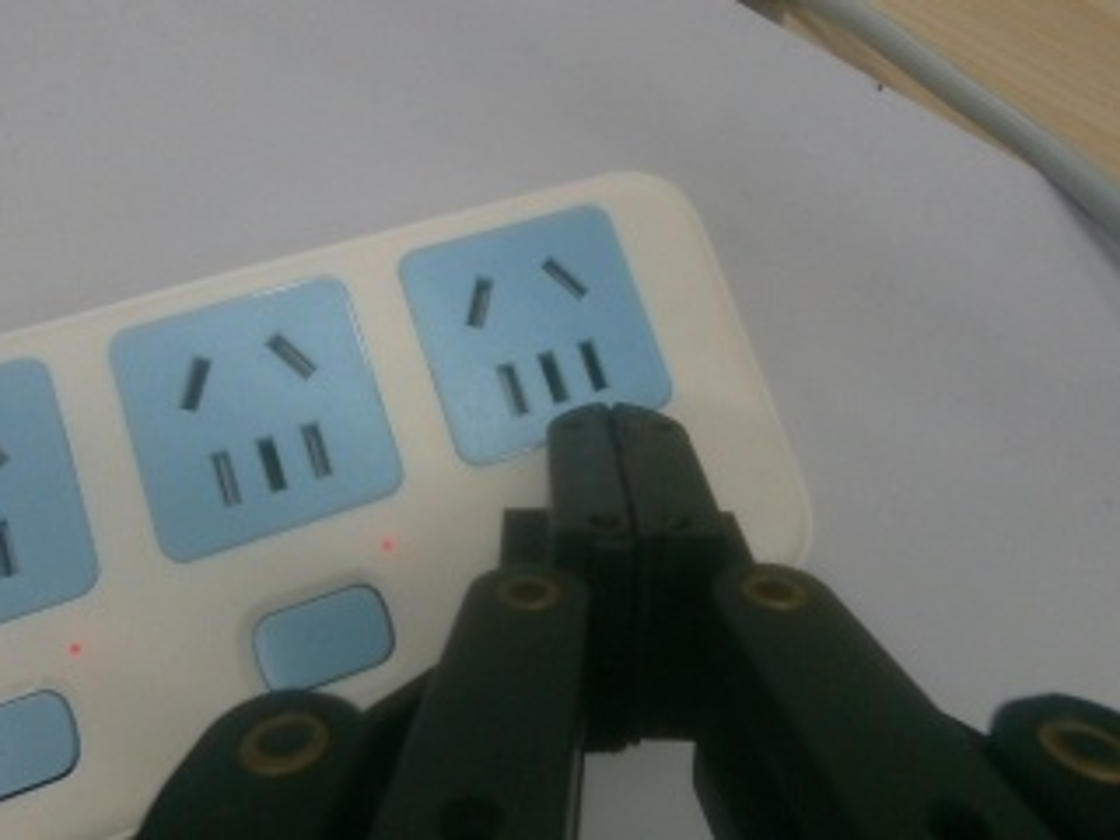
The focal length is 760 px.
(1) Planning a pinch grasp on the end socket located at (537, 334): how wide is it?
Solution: 1.3 inches, roughly.
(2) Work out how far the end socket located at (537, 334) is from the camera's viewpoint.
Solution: I'd say 4.5 inches.
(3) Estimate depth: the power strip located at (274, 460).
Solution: 4.1 inches, roughly.
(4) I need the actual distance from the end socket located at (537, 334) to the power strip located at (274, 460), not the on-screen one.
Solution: Looks like 1.6 inches.
